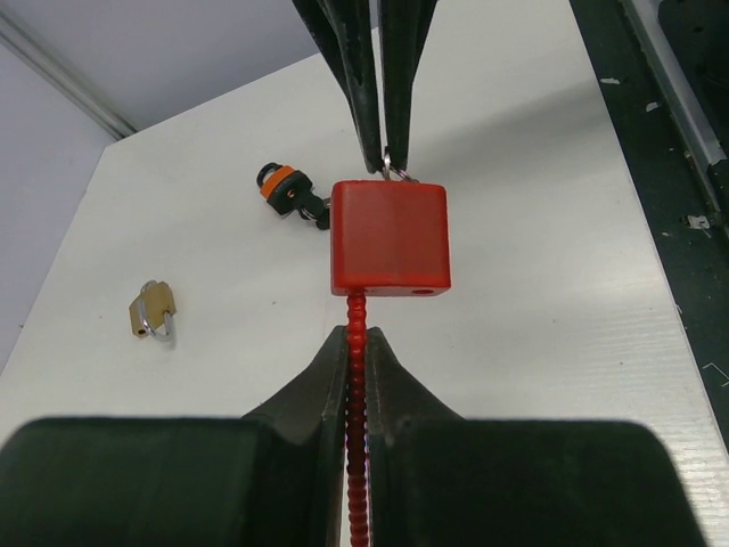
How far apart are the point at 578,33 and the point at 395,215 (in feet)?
1.268

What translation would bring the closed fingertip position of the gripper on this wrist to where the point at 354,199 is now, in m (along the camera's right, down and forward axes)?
(0.000, -0.040, -0.027)

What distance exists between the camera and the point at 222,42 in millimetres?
626

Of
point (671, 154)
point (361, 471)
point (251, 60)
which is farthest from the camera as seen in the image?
point (251, 60)

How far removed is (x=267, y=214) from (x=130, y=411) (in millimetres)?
230

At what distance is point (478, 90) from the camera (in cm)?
41.4

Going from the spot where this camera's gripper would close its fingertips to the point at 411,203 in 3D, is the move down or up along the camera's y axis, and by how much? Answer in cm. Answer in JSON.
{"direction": "up", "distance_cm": 4.0}

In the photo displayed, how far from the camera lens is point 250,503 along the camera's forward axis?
0.104ft

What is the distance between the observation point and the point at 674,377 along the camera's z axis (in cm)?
24.1

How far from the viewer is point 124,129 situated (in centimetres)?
74.8

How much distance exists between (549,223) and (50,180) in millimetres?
683

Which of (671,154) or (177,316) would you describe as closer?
(671,154)

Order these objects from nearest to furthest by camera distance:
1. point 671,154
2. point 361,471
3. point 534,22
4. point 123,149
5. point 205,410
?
point 361,471 → point 671,154 → point 205,410 → point 534,22 → point 123,149

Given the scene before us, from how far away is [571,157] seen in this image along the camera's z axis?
33.6 centimetres

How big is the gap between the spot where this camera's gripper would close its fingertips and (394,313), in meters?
0.190

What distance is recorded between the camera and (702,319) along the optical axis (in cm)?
26.2

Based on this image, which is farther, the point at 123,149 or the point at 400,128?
the point at 123,149

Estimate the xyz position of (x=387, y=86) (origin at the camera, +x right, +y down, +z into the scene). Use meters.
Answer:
(0.006, -0.053, 0.121)

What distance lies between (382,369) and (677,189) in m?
0.305

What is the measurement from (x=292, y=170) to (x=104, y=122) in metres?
0.484

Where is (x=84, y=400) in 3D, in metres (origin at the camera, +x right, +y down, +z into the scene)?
(-0.287, 0.123, 0.446)

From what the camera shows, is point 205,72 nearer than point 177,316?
No

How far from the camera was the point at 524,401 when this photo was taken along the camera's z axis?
0.268 metres

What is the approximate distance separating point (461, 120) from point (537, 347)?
22.7 centimetres

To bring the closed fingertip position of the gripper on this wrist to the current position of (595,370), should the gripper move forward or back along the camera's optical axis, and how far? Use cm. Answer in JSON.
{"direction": "forward", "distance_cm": 11.0}

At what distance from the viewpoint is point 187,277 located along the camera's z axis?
46.9 cm

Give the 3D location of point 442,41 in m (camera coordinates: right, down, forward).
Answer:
(0.081, -0.256, 0.474)
